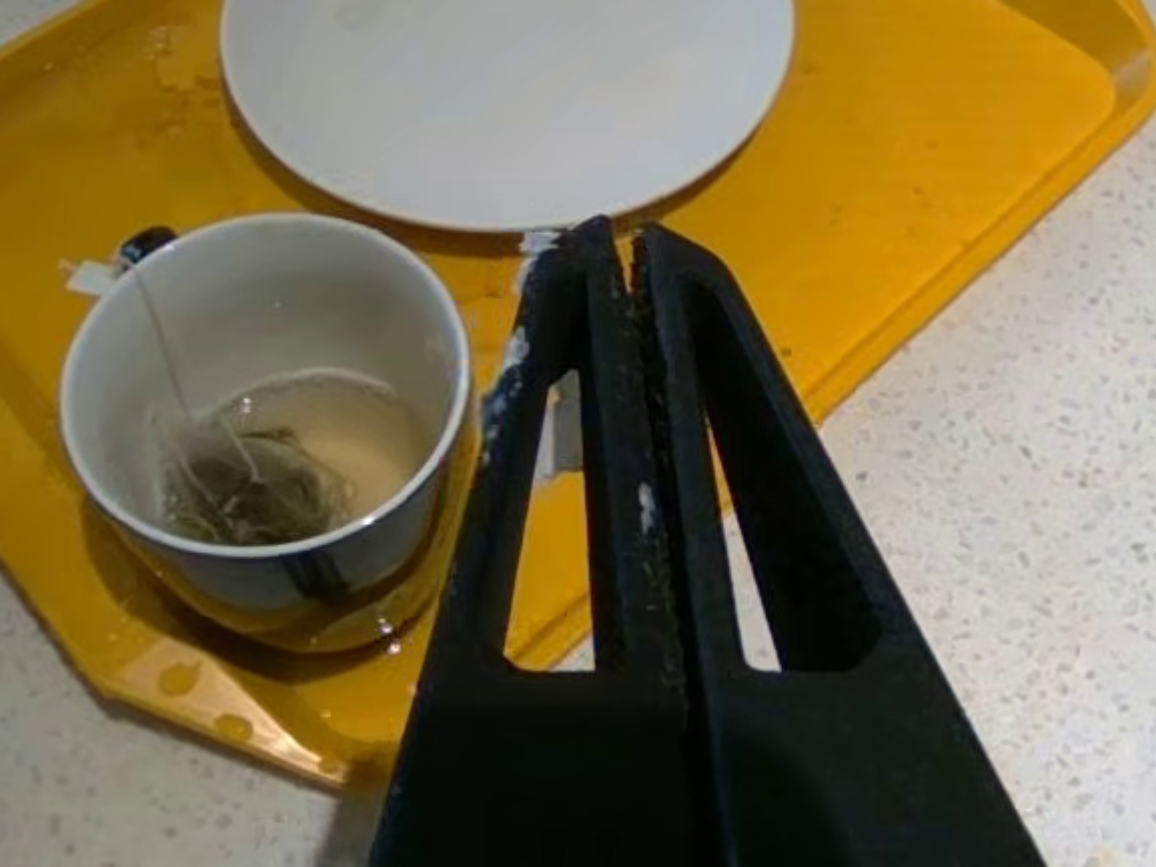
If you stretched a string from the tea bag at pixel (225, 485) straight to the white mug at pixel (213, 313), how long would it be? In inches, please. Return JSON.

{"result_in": 1.8}

